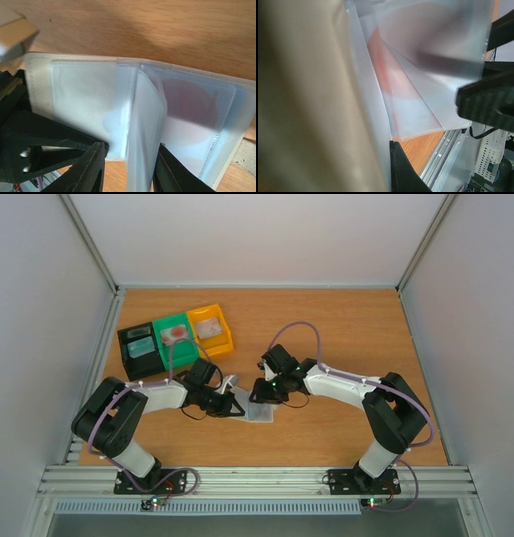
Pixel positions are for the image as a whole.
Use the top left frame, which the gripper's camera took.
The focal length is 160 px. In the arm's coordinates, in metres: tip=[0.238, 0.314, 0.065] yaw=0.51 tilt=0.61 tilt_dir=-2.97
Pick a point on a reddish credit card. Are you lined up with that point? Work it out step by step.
Reddish credit card: at (188, 104)
Spot straight below the gripper: (136, 143)
Gap right in the image ≈ 0.021 m
Gap up in the image ≈ 0.019 m
Image right, in the arm's axes = (cos(yaw), sin(yaw)) = (cos(0.51), sin(0.51)) = (0.873, 0.488)
Image up, in the arm's axes = (-sin(yaw), cos(yaw)) = (-0.488, 0.873)
Move = gap right * image right + gap up * image up = 0.021 * (0.873, 0.488) + 0.019 * (-0.488, 0.873) = (0.009, 0.027) m
Target = tip + move = (0.238, 0.314) + (0.009, 0.027) = (0.247, 0.341) m
Distance to move = sqrt(0.009^2 + 0.027^2) = 0.028 m
Lined up (within 0.02 m)? 0.028 >= 0.02, so no
